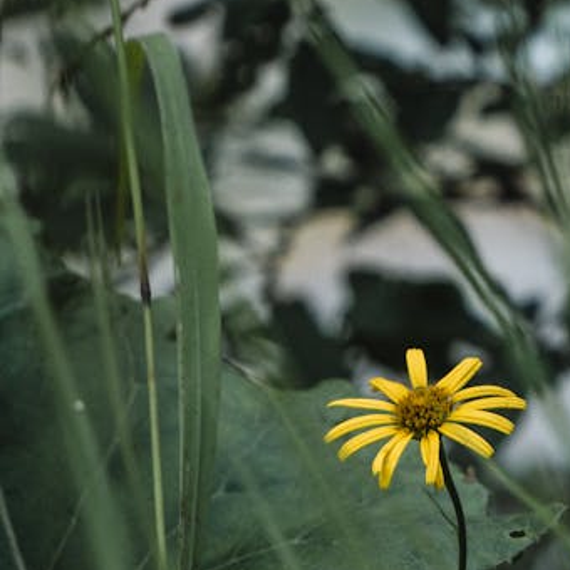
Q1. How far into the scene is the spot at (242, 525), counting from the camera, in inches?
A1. Approx. 21.2 in

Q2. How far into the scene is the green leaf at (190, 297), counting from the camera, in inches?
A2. Approx. 17.1 in

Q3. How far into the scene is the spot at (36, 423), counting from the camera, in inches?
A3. Approx. 22.1 in

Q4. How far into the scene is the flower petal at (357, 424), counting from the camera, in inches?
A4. Approx. 18.8 in

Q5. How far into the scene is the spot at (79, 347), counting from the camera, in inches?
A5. Approx. 22.7 in

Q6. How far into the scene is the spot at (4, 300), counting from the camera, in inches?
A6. Approx. 22.9 in

